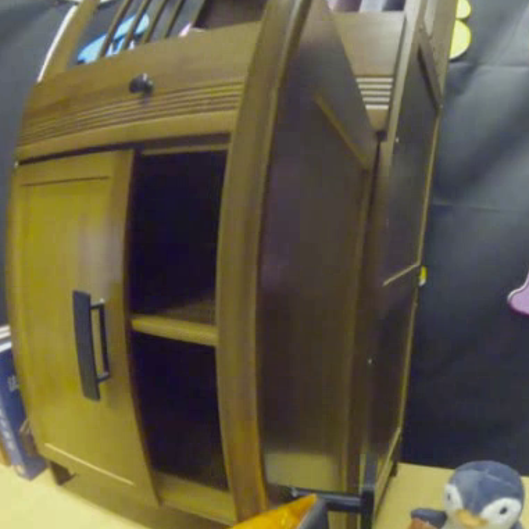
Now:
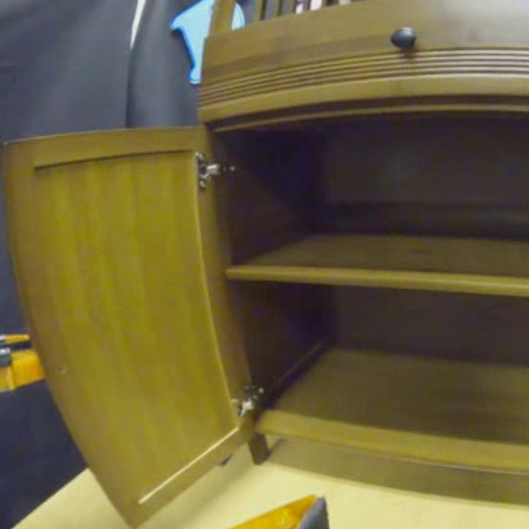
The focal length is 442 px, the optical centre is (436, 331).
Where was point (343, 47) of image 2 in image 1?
[109, 94]
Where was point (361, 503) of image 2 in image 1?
out of view
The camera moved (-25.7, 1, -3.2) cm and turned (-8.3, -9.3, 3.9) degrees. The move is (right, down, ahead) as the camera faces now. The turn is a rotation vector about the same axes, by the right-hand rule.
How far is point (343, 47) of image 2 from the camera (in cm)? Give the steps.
Same point in image 1: (109, 94)
Lens distortion: too large to triangulate
Depth ≈ 38.7 cm
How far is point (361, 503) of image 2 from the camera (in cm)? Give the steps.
Same point in image 1: out of view, so can't triangulate
Depth ≈ 62.9 cm
